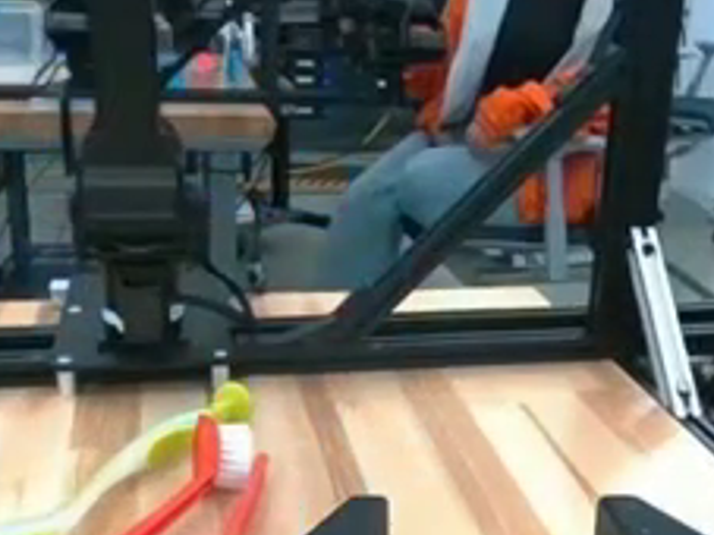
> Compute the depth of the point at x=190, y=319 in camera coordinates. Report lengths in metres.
0.778 metres
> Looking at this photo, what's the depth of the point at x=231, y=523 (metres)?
0.538 metres
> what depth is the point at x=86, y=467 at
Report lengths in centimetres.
60.7 centimetres
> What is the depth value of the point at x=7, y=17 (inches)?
82.8 inches
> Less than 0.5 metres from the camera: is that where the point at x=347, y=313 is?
No
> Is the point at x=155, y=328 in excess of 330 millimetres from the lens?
Yes
